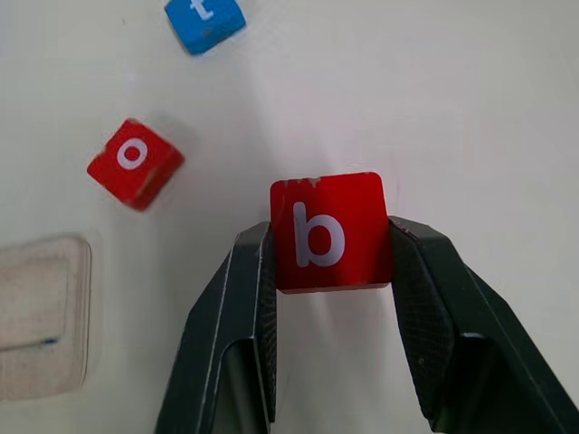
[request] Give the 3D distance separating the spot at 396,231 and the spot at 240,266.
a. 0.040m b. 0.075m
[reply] a
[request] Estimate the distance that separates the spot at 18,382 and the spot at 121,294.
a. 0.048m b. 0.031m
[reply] a
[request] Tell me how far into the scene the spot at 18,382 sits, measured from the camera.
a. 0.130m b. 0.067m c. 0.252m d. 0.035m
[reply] a
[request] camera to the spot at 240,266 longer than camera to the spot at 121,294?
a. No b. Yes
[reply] a
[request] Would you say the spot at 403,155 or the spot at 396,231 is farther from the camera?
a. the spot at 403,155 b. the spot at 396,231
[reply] a
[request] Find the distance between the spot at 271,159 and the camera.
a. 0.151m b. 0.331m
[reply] a
